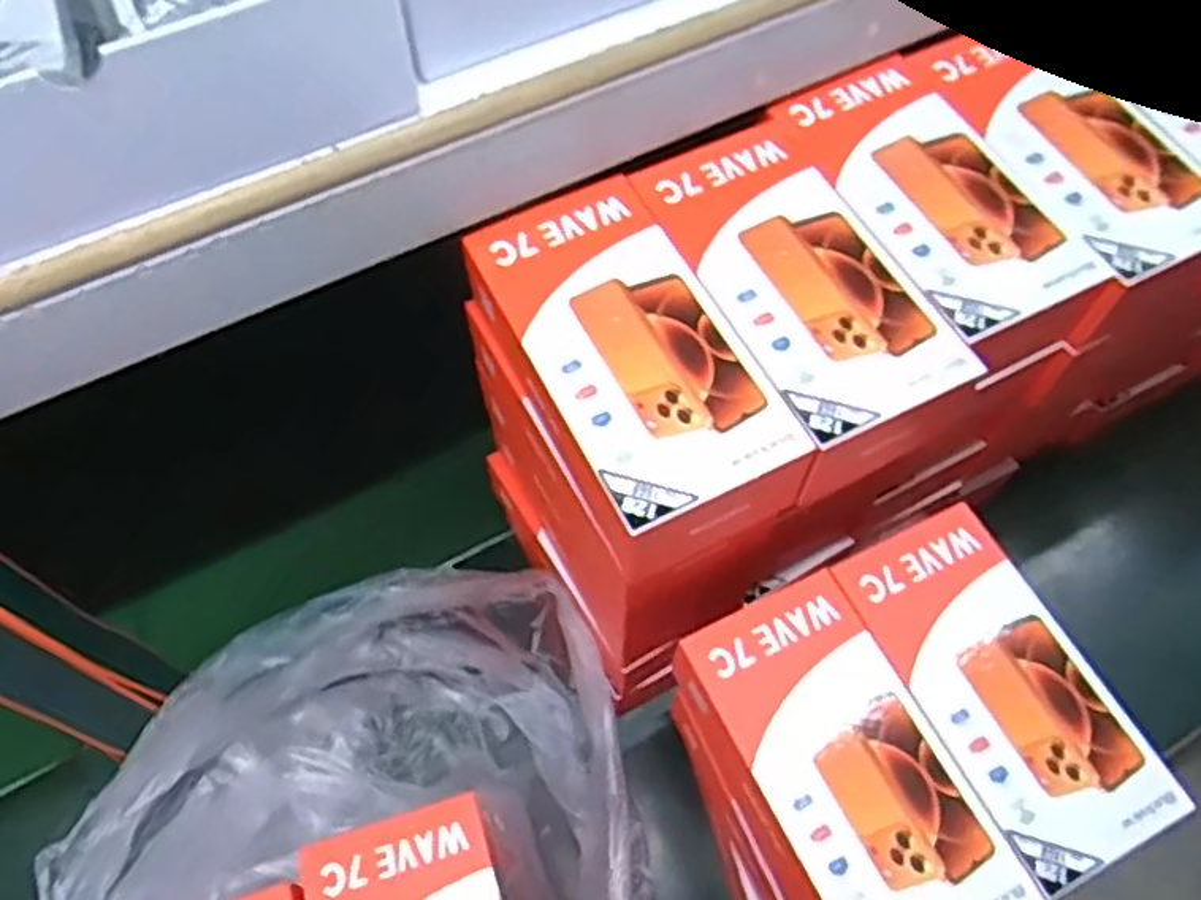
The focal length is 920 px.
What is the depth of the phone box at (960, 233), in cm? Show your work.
Opposite edges: (839, 77), (1069, 340)
Real size ≈ 18.6 cm
Size in pixels = sqrt((1069 - 839)^2 + (340 - 77)^2) = 349 px
Distance from the camera = focal length * real size / size in pixels = 920 * 18.6 / 349 = 49.0 cm
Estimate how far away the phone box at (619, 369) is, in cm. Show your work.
Opposite edges: (553, 198), (729, 520)
Real size ≈ 17.7 cm
Size in pixels = sqrt((729 - 553)^2 + (520 - 198)^2) = 367 px
Distance from the camera = focal length * real size / size in pixels = 920 * 17.7 / 367 = 44.4 cm
